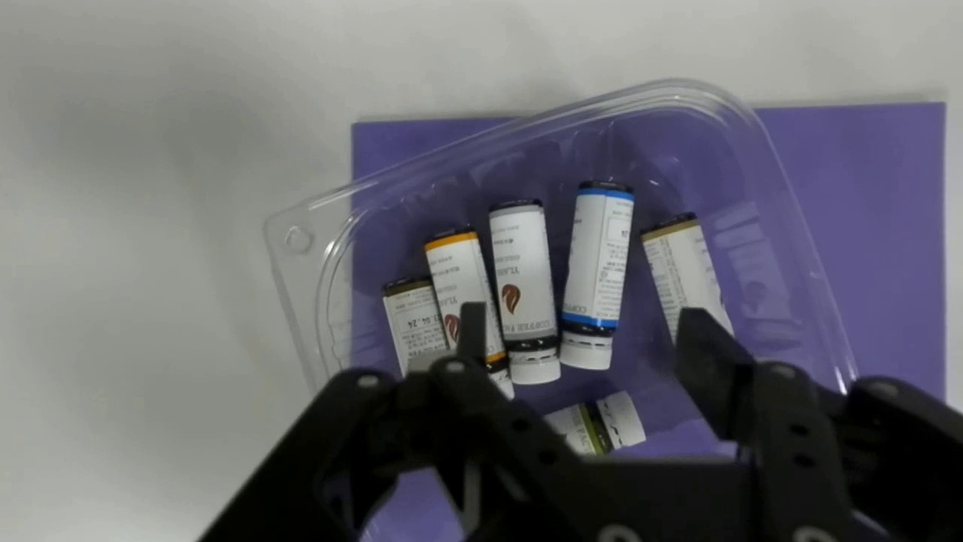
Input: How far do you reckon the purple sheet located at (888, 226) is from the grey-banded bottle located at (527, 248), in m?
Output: approx. 0.151 m
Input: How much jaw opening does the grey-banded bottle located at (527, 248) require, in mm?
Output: approx. 23 mm
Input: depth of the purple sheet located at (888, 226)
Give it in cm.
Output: approx. 23.1 cm
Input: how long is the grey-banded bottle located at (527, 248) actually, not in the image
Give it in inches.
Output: approx. 3.1 in
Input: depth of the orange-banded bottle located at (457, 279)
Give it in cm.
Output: approx. 23.2 cm
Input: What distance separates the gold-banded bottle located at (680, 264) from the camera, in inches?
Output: approx. 8.8 in
